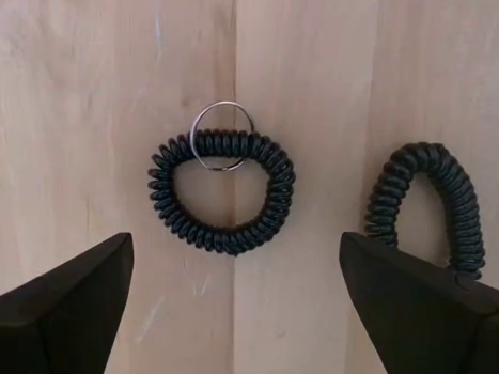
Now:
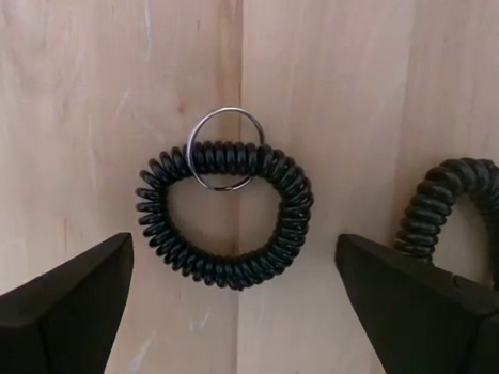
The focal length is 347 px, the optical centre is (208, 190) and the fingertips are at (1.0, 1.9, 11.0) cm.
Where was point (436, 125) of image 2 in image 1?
[397, 115]
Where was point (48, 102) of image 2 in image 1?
[75, 99]
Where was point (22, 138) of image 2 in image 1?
[53, 130]
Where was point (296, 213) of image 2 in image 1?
[280, 188]
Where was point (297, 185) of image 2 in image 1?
[280, 165]
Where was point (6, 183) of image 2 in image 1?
[39, 168]
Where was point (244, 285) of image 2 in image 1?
[238, 251]
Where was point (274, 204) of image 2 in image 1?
[263, 181]
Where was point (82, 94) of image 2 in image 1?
[104, 92]
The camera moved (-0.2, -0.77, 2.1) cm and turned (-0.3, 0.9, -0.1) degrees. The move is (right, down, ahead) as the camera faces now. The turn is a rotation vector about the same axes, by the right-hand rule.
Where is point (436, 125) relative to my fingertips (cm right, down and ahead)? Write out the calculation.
Same point in image 1: (397, 115)
Lens distortion: small
Without the rotation = (397, 115) rotated by (0.3, -0.9, 0.1) degrees = (390, 114)
Parallax in x = 390 - 436 = -46 px
Pixels from centre = 390 - 208 = 182 px
Depth = (focal length * move right - pixels from centre * move ahead) / parallax = (347 * (-0.2) - 182 * 2.1) / (-46) = (-69.4 - 382.2) / (-46) = -451.6 / (-46) = 9.8 cm
Right of the camera = (x - centre x) * depth / focal length = (436 - 208) * 9.8 / 347 = 6.4 cm
Down from the camera = (y - centre y) * depth / focal length = (125 - 190) * 9.8 / 347 = -1.8 cm
From the fingertips = (right, down, depth) - fingertips = (6.4, -1.8, 9.8) - (1.0, 1.9, 11.0) = (5.4, -3.7, -1.2) cm
Between the fingers? no
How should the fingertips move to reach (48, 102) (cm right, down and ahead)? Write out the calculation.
Same point in image 1: (75, 99)
Lens distortion: small
Without the rotation = (75, 99) rotated by (0.3, -0.9, 0.1) degrees = (69, 96)
Parallax in x = 69 - 48 = 21 px
Pixels from centre = 69 - 208 = -139 px
Depth = (focal length * move right - pixels from centre * move ahead) / parallax = (347 * (-0.2) - (-139) * 2.1) / 21 = (-69.4 - (-291.9)) / 21 = 222.5 / 21 = 10.6 cm
Right of the camera = (x - centre x) * depth / focal length = (48 - 208) * 10.6 / 347 = -4.9 cm
Down from the camera = (y - centre y) * depth / focal length = (102 - 190) * 10.6 / 347 = -2.7 cm
From the fingertips = (right, down, depth) - fingertips = (-4.9, -2.7, 10.6) - (1.0, 1.9, 11.0) = (-5.9, -4.6, -0.4) cm
Between the fingers? no
